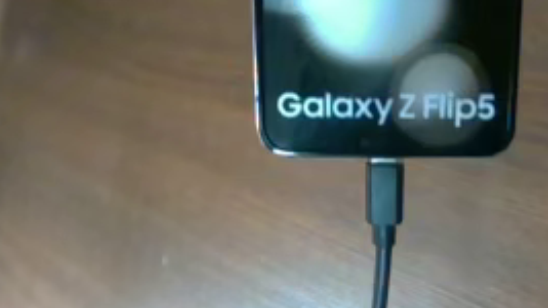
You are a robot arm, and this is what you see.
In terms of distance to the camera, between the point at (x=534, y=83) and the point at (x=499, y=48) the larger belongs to the point at (x=534, y=83).
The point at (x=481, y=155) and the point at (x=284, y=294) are 22.9 centimetres apart.
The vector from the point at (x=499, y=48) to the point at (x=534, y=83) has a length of 11.9 centimetres.
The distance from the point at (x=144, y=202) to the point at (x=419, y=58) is 38.1 centimetres.
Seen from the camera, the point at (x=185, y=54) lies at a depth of 50.6 centimetres.
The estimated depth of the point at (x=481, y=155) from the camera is 17.6 centimetres.
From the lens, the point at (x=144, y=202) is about 52.4 centimetres away.
